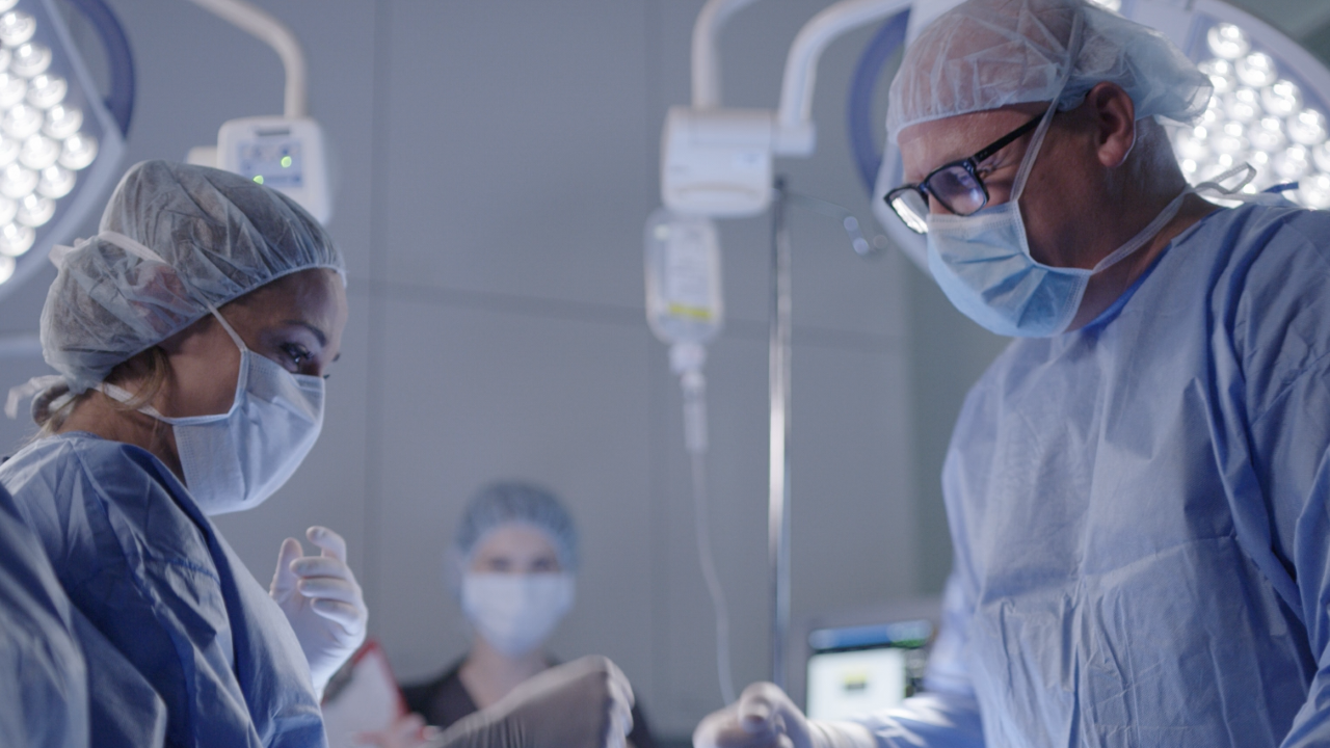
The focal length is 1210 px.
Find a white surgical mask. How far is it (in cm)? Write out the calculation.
Pixel: (245, 433)
Edges: (186, 486), (319, 377)
Size in pixels = √((319 − 186)² + (486 − 377)²) = 172 px
True size ≈ 12.4 cm
Distance = focal length × true size ÷ size in pixels = 1210 × 12.4 ÷ 172 = 87.2 cm
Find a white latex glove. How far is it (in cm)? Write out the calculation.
Pixel: (321, 602)
Edges: (307, 530), (321, 696)
Size in pixels = √((321 − 307)² + (696 − 530)²) = 167 px
True size ≈ 13.4 cm
Distance = focal length × true size ÷ size in pixels = 1210 × 13.4 ÷ 167 = 97.1 cm
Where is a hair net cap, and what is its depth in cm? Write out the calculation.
Pixel: (169, 263)
Edges: (42, 331), (294, 202)
Size in pixels = √((294 − 42)² + (331 − 202)²) = 283 px
True size ≈ 19.8 cm
Distance = focal length × true size ÷ size in pixels = 1210 × 19.8 ÷ 283 = 84.7 cm
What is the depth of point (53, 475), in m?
0.739
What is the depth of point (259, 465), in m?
0.889
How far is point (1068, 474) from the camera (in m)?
0.885
